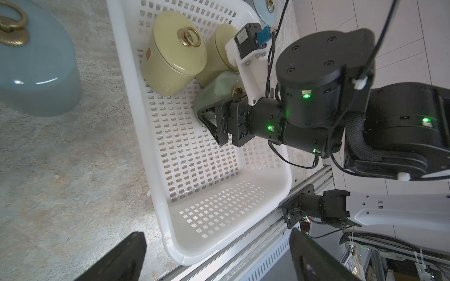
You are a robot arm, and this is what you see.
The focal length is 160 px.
<question>Please estimate how far the white perforated basket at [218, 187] lies ahead of the gripper tips along its pointing axis.</question>
<answer>18.1cm.</answer>
<question>my fingertips and the green canister at [175, 57], less than 12cm apart?</question>
<answer>No.</answer>
<question>Which way is the white perforated basket from the fingertips, left or right, and how far?</question>
<answer>Left 0.4cm.</answer>
